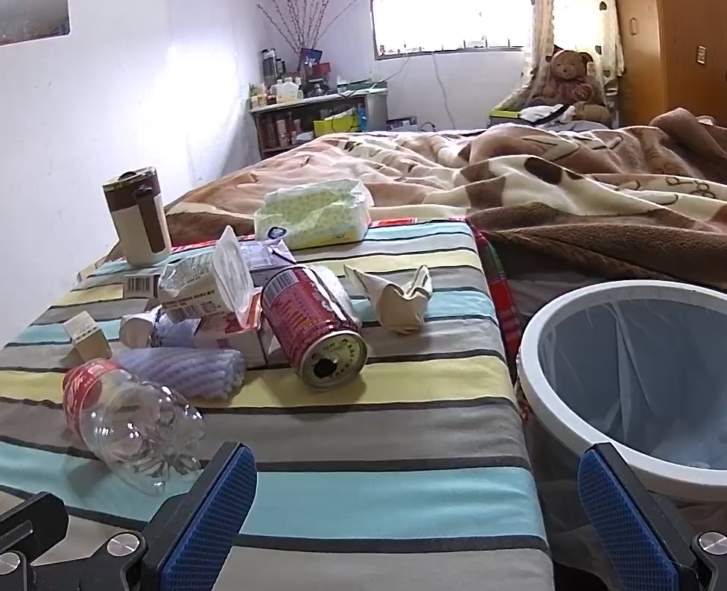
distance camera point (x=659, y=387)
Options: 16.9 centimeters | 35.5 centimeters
35.5 centimeters

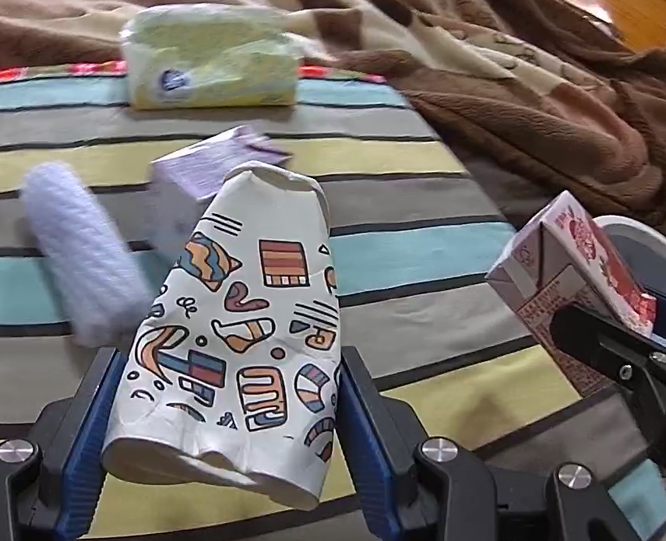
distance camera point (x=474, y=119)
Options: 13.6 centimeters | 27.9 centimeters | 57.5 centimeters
57.5 centimeters

